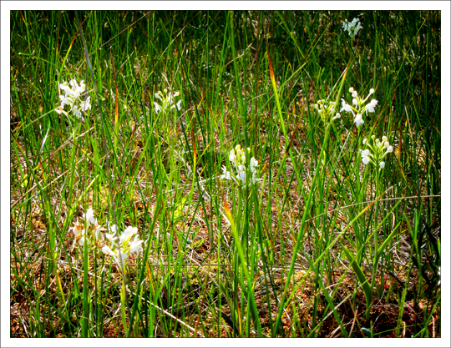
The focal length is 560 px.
what depth is the green leaf near (361,279) at Answer: 75.9 centimetres
How long is the green leaf near (361,279) physically? Answer: 11.0 centimetres
